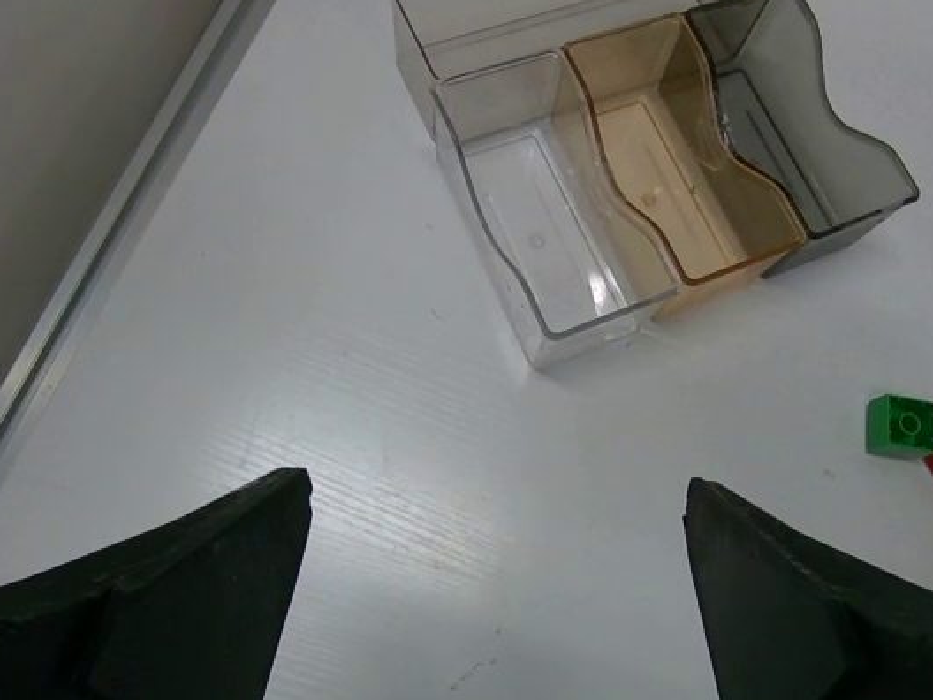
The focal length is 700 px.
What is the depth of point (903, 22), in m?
0.507
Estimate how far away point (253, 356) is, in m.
0.389
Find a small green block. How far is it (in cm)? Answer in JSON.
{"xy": [900, 423], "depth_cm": 40.6}
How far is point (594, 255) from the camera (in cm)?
42.8
